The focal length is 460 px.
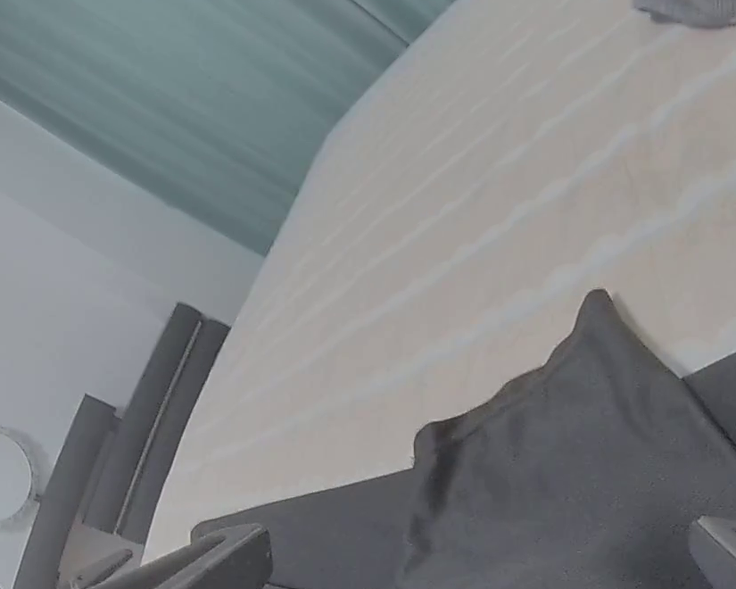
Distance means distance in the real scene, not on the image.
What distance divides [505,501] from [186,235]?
8.664 ft

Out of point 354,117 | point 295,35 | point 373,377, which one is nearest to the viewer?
point 373,377

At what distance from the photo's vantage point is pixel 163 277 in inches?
94.94

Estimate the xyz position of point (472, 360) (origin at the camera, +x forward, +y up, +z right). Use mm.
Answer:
(262, -39, 60)

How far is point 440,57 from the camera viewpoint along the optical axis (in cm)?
81.6

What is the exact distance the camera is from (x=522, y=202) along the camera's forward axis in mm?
302

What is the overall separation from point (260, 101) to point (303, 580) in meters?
2.002

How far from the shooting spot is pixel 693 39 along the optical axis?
22.3 centimetres

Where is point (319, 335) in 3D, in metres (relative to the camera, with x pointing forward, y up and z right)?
(0.542, -0.046, -0.056)

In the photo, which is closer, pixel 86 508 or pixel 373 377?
pixel 373 377

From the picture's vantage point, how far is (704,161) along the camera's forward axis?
179 mm

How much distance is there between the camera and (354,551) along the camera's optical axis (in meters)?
0.262

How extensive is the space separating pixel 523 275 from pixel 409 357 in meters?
0.108

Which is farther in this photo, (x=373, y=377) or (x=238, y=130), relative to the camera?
(x=238, y=130)

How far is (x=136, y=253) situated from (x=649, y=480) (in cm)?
259.2

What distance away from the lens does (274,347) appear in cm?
69.6

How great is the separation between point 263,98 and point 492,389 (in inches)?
78.74

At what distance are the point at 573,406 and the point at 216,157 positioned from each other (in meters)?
2.416

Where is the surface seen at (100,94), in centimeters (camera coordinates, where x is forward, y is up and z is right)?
(204.9, 94.3, -132.1)

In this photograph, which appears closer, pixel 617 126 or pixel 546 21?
pixel 617 126

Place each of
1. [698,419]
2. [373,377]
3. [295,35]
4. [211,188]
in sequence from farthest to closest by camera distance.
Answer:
1. [211,188]
2. [295,35]
3. [373,377]
4. [698,419]

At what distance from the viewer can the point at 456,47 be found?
748 mm

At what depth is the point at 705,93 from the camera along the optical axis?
7.73 inches
